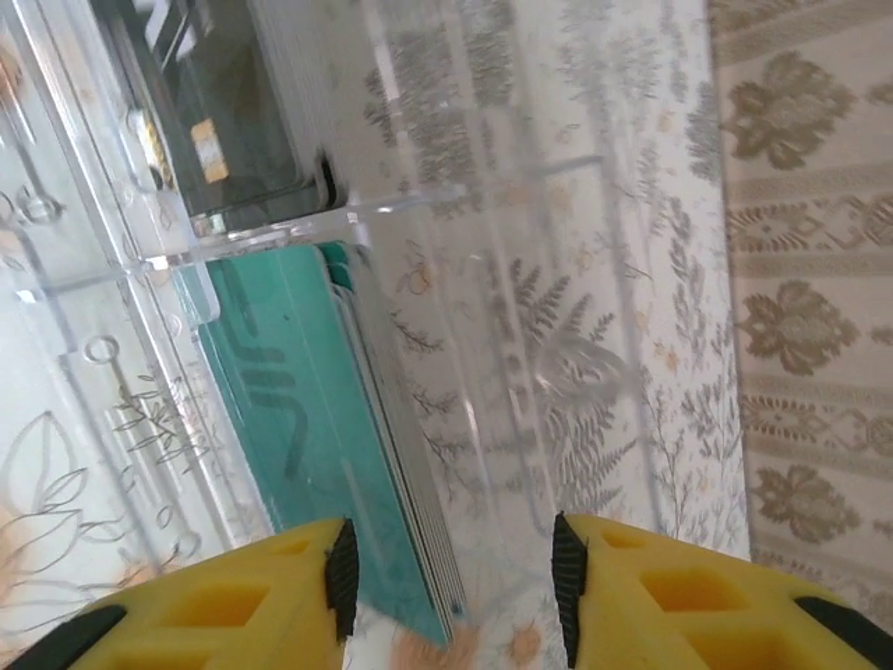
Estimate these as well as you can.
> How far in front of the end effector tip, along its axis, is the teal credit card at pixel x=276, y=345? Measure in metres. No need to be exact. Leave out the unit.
0.03
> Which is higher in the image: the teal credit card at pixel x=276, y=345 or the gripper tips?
the teal credit card at pixel x=276, y=345
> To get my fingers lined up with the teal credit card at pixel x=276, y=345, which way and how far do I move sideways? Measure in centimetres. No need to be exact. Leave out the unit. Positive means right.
-4
